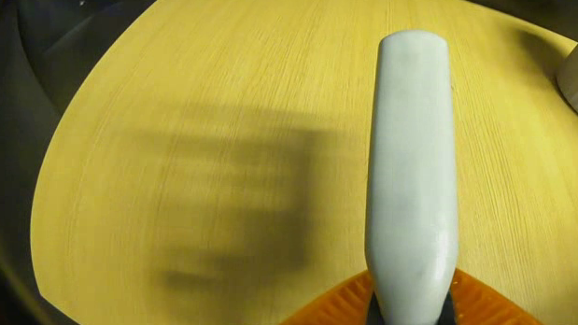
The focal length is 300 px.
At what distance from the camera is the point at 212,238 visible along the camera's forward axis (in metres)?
0.251

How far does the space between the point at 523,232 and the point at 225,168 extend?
12.03 inches

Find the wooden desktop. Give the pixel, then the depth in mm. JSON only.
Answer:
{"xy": [203, 148], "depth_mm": 296}

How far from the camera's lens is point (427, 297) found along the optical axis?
88 mm

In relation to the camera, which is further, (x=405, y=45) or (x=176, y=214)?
(x=176, y=214)

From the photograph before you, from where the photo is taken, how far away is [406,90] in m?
0.112

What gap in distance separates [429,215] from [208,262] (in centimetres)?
20.4

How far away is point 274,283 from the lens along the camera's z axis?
22.8cm

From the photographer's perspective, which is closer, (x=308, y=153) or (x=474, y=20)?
(x=308, y=153)

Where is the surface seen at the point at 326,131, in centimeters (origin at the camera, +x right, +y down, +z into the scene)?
(3.7, -3.5, 29.7)

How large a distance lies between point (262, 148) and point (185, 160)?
0.268ft

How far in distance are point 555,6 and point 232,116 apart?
2.214 feet

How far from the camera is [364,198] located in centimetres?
26.0

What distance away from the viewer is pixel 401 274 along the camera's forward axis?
93 millimetres

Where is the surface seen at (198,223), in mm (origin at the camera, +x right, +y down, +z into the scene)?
(-85, 61, 259)

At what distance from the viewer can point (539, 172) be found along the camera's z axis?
0.259m

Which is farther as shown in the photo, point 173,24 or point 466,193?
point 173,24

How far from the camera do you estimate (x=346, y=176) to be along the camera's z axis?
0.272 meters

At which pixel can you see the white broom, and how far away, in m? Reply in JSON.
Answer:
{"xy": [411, 166], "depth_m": 0.102}
